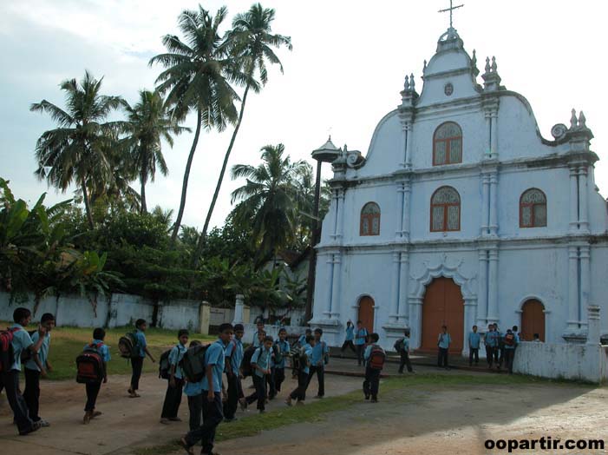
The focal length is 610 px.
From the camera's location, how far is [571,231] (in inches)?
790

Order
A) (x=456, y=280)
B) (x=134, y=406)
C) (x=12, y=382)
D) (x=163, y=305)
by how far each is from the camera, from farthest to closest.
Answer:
(x=163, y=305)
(x=456, y=280)
(x=134, y=406)
(x=12, y=382)

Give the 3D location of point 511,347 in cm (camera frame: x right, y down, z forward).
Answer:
(600, 348, 1758)

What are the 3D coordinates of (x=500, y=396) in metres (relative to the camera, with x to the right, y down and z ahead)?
(4.18, 3.58, 12.90)

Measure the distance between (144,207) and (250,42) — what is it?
12.3 m

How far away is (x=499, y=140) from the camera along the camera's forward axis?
73.4ft

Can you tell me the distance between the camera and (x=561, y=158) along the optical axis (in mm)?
20859

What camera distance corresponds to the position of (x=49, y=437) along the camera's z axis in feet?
25.7

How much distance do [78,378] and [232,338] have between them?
2.24 meters

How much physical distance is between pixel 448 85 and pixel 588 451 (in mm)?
18612

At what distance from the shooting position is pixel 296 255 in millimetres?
42250

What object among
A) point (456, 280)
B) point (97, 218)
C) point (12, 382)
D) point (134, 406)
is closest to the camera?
point (12, 382)

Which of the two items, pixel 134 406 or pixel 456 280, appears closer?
pixel 134 406

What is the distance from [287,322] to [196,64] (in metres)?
13.8

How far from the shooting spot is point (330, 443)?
25.8 feet

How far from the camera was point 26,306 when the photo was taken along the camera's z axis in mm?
22984

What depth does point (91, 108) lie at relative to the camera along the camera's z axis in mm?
31594

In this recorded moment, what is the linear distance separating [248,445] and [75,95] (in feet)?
90.9

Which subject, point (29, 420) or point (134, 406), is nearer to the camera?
point (29, 420)

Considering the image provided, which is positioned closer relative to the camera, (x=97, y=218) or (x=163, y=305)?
(x=163, y=305)

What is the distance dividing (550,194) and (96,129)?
2230cm

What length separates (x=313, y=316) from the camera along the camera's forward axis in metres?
25.3

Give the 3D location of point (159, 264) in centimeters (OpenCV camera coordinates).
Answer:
(-671, 171, 2812)
